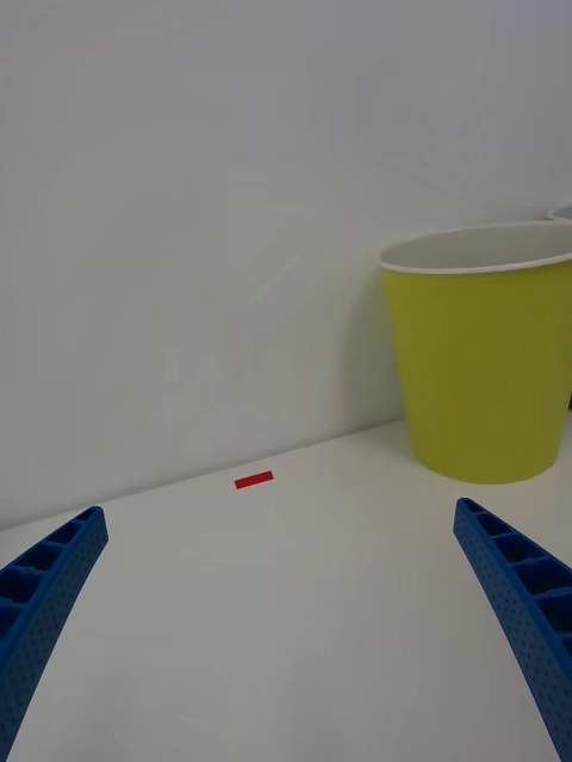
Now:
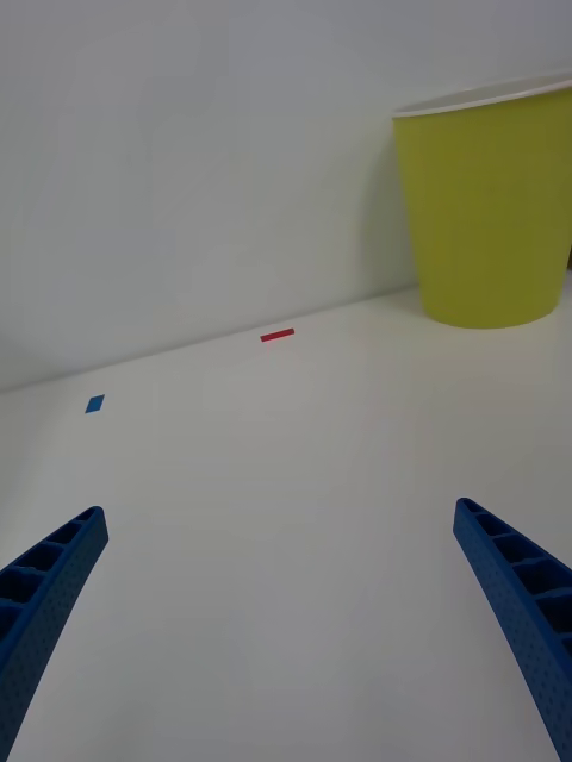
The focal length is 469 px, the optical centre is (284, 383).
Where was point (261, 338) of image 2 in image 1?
[235, 483]
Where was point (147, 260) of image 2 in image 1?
[105, 399]
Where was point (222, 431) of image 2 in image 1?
[192, 630]
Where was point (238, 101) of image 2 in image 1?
[214, 240]
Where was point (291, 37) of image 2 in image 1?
[271, 180]
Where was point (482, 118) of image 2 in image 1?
[482, 283]
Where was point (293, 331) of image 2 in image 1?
[272, 475]
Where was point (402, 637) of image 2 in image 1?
out of view
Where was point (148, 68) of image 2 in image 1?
[115, 206]
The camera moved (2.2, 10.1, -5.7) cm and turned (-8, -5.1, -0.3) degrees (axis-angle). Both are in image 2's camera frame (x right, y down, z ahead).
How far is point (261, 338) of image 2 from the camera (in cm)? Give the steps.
Match in image 1: (235, 483)
Lens distortion: small
With the camera's turn undone = (235, 483) rotated by (8, 5.1, 0.3) degrees = (277, 416)
Disparity in y = 416 − 338 = 78 px
Pixels from centre = 416 − 383 = 33 px
Depth = (focal length × move down − pixels from centre × move ahead) / disparity = (469 × 10.1 − 33 × (-5.7)) / 78 = (4736.9 − (-188.1)) / 78 = 4925 / 78 = 63.1 cm
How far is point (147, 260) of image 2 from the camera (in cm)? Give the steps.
Match in image 1: (105, 399)
Lens distortion: small
With the camera's turn undone = (105, 399) rotated by (8, 5.1, 0.3) degrees = (151, 333)
Disparity in y = 333 − 260 = 73 px
Pixels from centre = 333 − 383 = -50 px
Depth = (focal length × move down − pixels from centre × move ahead) / disparity = (469 × 10.1 − (-50) × (-5.7)) / 73 = (4736.9 − 285) / 73 = 4451.9 / 73 = 61.0 cm
